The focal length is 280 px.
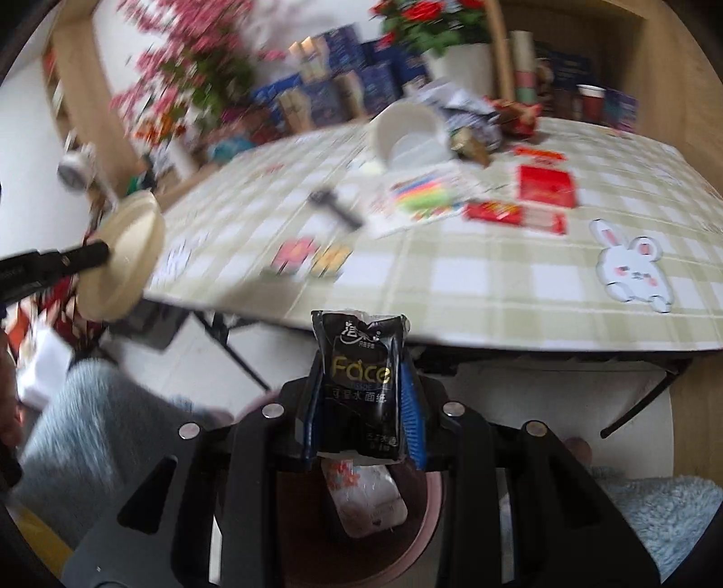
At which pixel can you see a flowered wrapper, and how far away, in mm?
(366,497), 366 mm

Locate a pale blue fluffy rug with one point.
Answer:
(654,516)

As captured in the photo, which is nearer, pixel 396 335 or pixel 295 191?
pixel 396 335

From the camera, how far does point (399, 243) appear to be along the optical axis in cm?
20.9

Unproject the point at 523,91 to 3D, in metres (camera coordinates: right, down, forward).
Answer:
(0.373, -0.458, 0.437)

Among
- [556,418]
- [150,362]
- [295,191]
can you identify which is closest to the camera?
[295,191]

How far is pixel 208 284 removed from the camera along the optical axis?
0.240 metres

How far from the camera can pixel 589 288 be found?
13.4 centimetres

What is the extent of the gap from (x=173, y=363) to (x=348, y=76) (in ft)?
3.913

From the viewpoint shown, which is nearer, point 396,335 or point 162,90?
point 396,335

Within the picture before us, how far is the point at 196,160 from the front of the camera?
3.555 ft

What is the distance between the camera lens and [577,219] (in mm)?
179

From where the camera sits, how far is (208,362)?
2.753ft

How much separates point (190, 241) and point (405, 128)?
31.5 cm

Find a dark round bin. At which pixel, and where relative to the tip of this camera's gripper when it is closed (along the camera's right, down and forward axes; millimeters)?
(420, 506), offset (90, 304, 204)

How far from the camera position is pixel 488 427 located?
0.214 ft

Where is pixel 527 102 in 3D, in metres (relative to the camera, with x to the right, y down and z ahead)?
(0.387, -0.438, 0.456)

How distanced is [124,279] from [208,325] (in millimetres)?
397

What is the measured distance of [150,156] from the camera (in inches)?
48.21

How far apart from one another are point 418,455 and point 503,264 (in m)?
0.143
